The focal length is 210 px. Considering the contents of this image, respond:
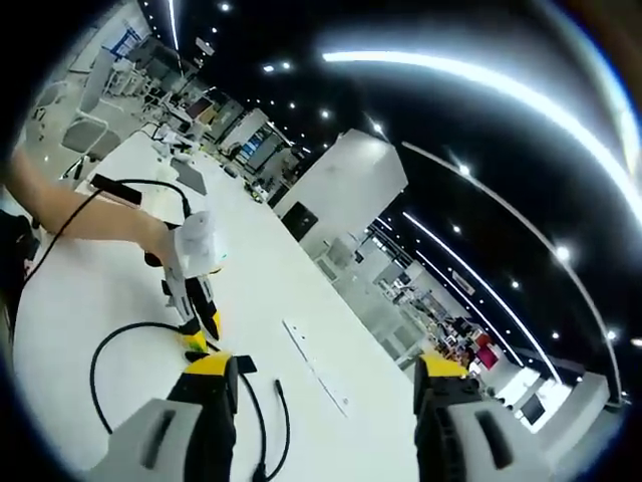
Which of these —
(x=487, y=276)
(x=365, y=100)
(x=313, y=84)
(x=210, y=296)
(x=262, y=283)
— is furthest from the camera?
(x=487, y=276)

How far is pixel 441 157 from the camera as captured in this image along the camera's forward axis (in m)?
2.65

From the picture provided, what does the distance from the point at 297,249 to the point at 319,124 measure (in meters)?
4.26

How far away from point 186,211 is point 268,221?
3.311 feet

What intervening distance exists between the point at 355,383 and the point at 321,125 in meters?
5.01

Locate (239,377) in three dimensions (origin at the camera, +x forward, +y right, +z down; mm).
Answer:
(276, -134, 193)

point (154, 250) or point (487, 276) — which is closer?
point (154, 250)

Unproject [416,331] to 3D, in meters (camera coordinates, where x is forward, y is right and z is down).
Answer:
(2.119, 1.055, 0.867)

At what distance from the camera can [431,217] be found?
428.1 cm

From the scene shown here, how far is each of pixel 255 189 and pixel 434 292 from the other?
5051 mm

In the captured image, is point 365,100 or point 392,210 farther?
point 392,210

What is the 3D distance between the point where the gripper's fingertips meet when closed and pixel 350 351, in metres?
0.59

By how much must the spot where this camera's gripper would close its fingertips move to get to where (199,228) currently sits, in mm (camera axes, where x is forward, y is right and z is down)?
(79, -151, -86)

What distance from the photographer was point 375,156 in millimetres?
2966

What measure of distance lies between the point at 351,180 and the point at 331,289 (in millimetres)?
2363

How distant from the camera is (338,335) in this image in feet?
2.26

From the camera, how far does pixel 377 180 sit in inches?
123.48

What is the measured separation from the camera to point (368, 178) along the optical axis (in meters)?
3.02

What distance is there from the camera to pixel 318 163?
3.32 meters

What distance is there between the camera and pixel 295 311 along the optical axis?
1.997 feet

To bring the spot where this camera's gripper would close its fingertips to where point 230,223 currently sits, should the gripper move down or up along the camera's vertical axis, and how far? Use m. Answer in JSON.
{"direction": "up", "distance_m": 0.177}

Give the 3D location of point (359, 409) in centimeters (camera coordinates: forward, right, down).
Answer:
(41.1, 8.8, 37.5)

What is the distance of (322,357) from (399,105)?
3306mm

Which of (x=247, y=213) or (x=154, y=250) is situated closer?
(x=154, y=250)

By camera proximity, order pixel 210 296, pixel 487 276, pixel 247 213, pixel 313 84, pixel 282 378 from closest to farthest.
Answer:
pixel 210 296 → pixel 282 378 → pixel 247 213 → pixel 313 84 → pixel 487 276

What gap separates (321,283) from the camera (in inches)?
41.13

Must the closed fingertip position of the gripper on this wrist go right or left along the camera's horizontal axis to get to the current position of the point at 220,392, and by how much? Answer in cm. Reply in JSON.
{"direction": "left", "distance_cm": 5.3}
